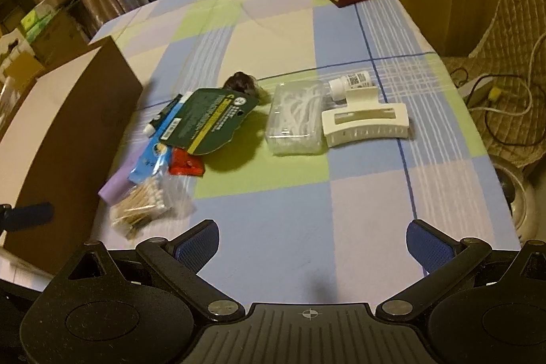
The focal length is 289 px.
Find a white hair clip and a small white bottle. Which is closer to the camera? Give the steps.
White hair clip: at (364, 122), depth ~ 27.7 cm
Small white bottle: at (348, 83), depth ~ 31.1 cm
Depths: 27.7 < 31.1
Answer: white hair clip
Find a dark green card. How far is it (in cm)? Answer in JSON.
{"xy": [210, 118], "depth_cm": 30.3}
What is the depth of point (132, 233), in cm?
26.8
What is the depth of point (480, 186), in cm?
24.2
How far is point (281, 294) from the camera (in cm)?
22.0
